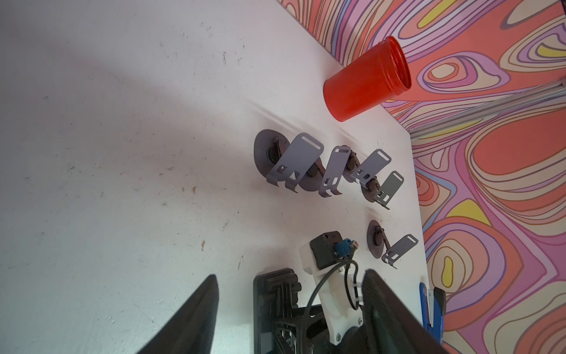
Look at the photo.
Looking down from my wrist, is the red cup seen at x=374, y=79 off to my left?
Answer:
no
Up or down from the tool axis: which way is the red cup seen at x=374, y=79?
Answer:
up
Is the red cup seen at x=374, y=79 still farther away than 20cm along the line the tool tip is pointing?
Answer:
yes
